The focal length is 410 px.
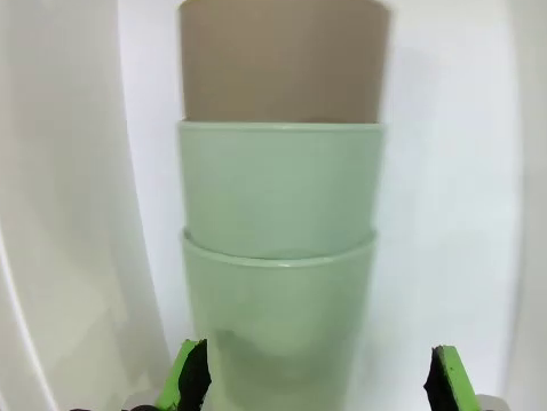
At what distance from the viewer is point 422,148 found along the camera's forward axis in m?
0.222

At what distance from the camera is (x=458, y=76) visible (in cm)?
21.1

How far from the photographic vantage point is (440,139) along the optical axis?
0.723ft

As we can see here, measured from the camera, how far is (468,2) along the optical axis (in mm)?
200

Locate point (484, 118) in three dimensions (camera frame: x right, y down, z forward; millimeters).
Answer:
(123, -53, 216)

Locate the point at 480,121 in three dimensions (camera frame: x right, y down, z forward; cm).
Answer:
(12.0, -5.0, 21.6)

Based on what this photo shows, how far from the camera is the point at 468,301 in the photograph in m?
0.241

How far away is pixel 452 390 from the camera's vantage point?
9.8cm

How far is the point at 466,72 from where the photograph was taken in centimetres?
21.0

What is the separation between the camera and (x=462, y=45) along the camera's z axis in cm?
20.7

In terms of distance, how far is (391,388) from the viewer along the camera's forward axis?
258mm

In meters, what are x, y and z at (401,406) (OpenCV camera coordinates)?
(0.092, 0.146, 0.262)
